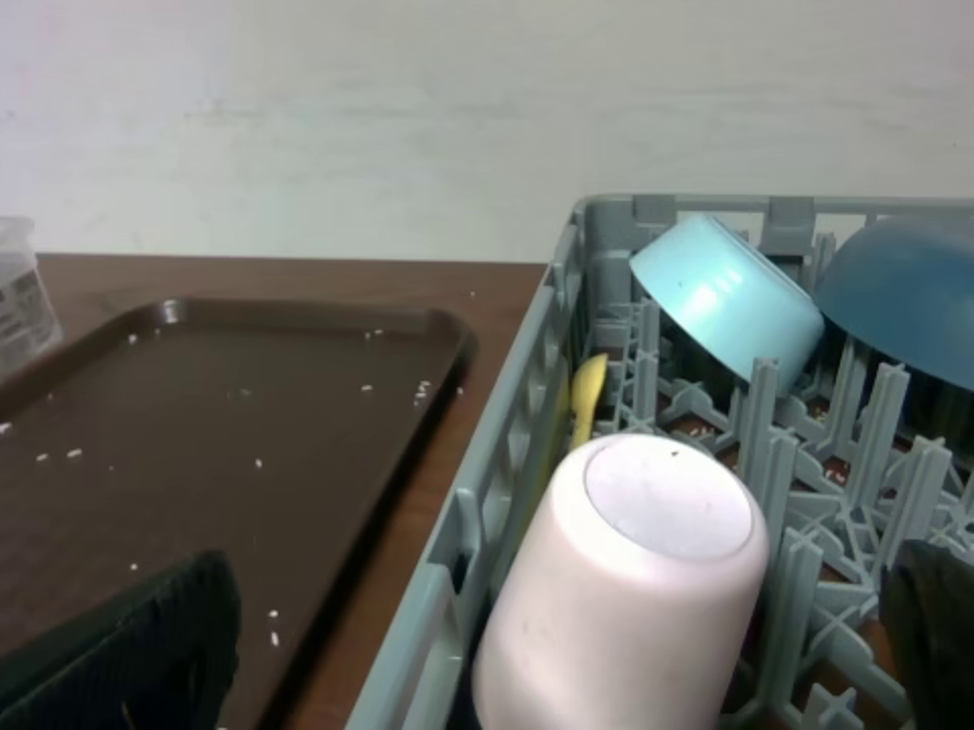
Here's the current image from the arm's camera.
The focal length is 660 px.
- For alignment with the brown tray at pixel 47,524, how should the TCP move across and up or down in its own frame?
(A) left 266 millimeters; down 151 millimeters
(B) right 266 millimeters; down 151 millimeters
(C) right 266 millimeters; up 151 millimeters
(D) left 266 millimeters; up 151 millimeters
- (A)
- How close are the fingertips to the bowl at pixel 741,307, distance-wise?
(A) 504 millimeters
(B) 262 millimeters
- (B)
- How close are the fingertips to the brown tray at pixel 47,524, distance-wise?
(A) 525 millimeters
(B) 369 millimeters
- (B)
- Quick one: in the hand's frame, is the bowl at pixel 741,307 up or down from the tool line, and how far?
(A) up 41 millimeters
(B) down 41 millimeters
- (B)
